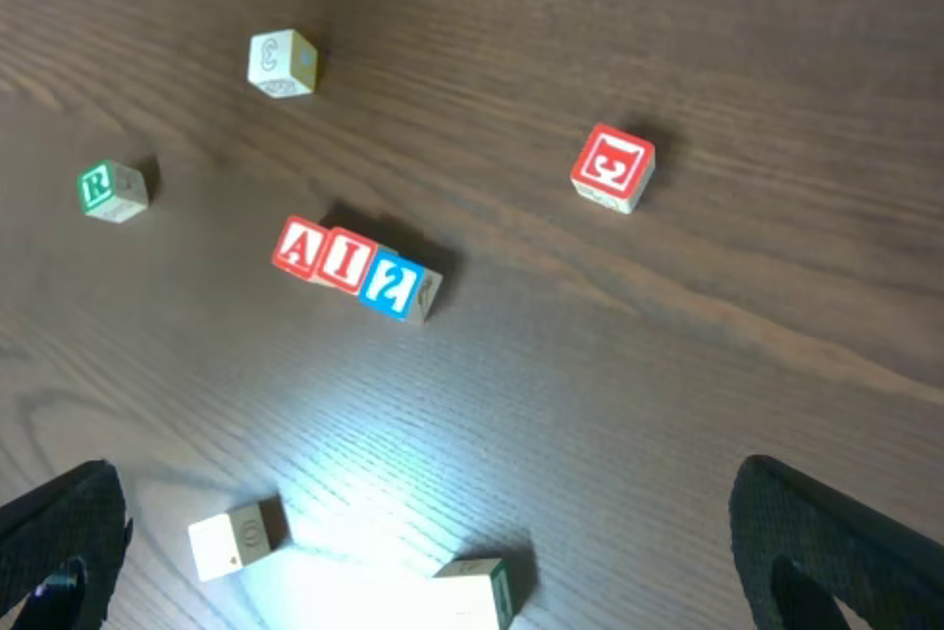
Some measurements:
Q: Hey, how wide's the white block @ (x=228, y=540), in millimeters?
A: 40 mm
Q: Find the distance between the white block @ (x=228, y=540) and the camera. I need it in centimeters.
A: 34.7 cm
